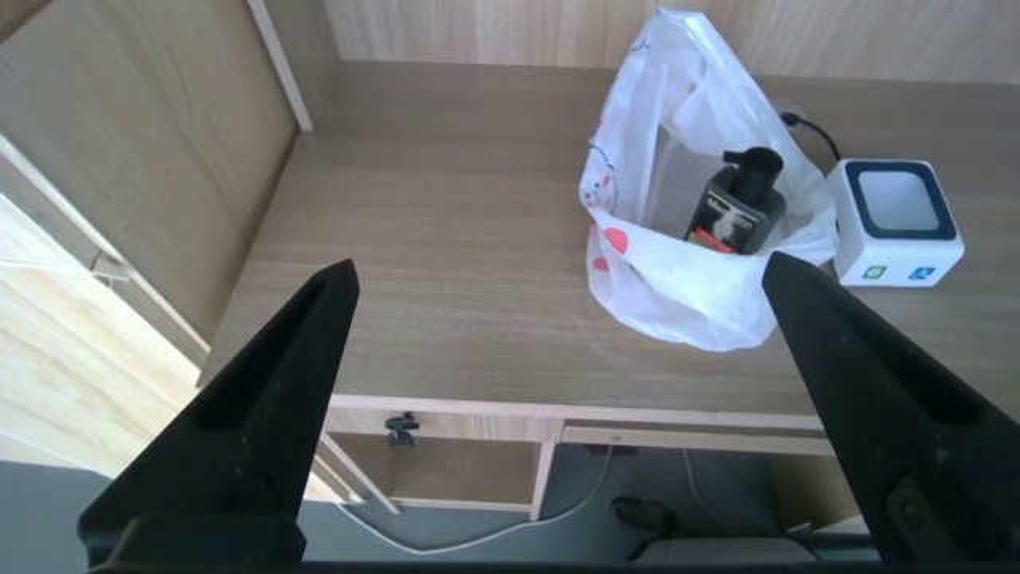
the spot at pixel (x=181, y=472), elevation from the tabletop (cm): 33.3
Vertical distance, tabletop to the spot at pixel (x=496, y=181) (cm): 0.0
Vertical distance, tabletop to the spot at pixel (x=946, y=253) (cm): 4.9
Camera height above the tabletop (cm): 40.9
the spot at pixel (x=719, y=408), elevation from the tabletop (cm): 0.0
